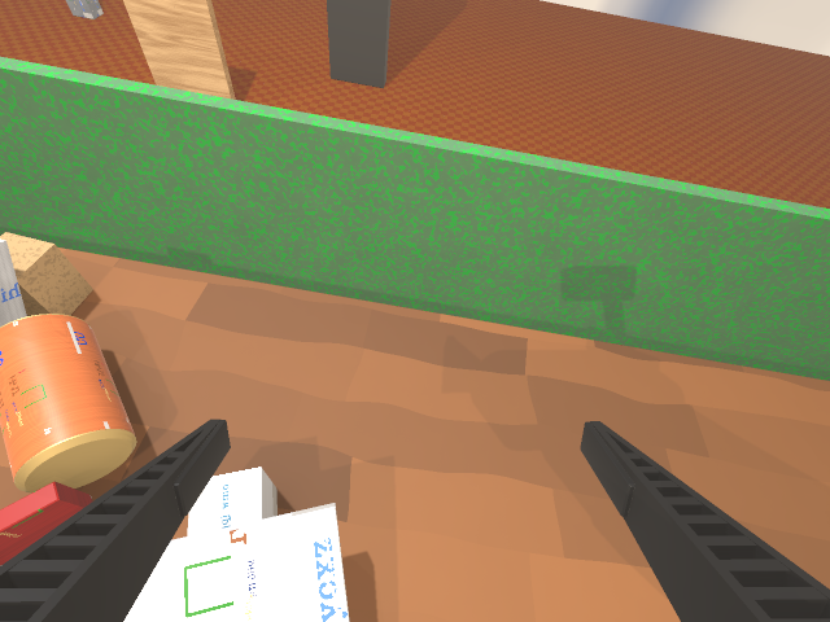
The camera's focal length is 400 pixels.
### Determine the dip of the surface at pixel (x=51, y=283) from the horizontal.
90 deg

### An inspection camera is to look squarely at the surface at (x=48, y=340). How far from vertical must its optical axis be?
26 deg

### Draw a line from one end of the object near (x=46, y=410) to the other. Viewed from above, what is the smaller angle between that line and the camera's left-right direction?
52 deg

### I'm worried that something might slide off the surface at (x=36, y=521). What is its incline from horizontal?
90 deg

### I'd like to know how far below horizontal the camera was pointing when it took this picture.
54 deg

